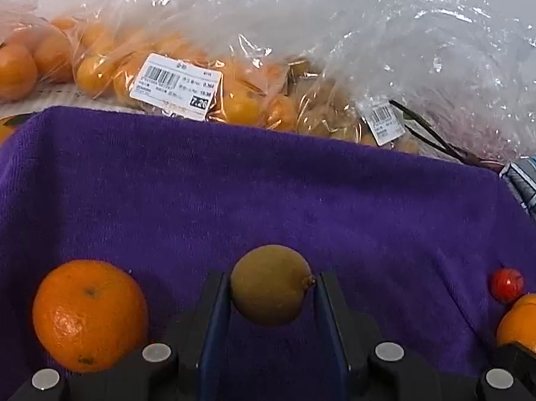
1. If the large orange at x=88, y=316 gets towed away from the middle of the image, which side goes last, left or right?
Right
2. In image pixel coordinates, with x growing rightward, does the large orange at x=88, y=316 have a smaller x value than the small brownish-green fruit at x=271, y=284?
Yes
